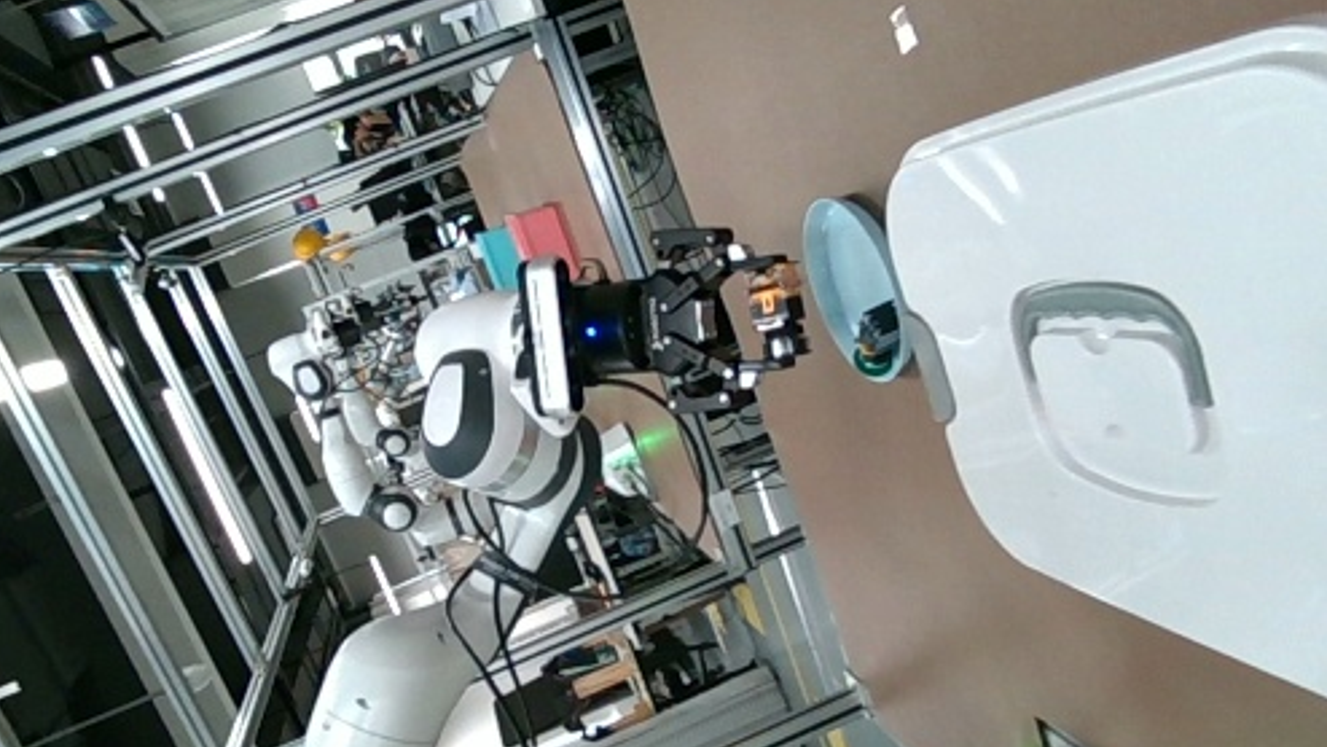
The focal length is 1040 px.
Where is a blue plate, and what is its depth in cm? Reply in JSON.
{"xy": [839, 272], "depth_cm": 103.7}
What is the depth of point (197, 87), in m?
1.303
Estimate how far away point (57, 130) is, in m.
1.270
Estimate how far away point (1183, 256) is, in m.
0.359
